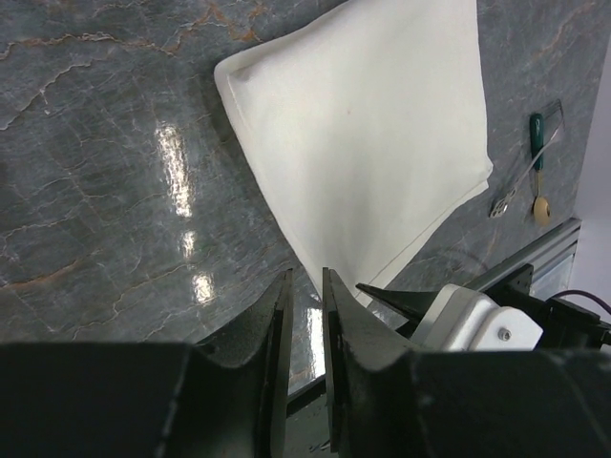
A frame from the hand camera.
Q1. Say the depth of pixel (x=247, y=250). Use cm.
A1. about 27.4 centimeters

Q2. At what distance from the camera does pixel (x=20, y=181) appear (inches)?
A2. about 7.2 inches

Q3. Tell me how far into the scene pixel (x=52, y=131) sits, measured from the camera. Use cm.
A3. about 18.5 centimeters

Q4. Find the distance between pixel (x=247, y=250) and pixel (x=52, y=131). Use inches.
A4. about 5.4 inches

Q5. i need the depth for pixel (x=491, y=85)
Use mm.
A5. about 406 millimeters

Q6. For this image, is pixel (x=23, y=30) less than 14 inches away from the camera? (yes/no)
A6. yes

